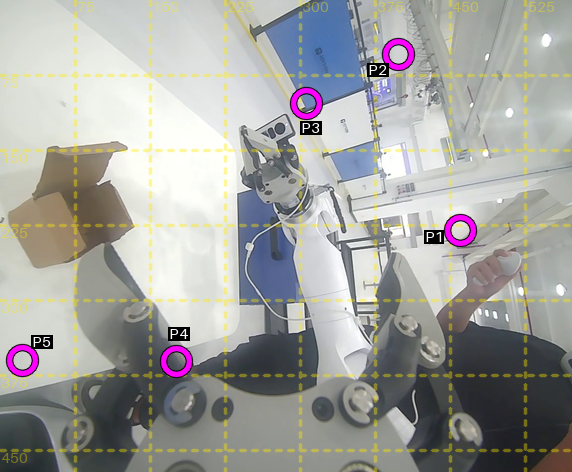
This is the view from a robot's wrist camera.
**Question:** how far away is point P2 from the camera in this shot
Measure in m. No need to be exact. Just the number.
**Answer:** 5.1

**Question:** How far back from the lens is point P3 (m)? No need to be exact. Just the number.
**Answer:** 3.8

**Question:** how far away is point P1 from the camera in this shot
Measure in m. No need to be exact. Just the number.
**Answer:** 6.7

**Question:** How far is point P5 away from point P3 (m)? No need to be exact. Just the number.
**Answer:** 4.2

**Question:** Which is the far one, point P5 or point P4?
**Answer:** point P5

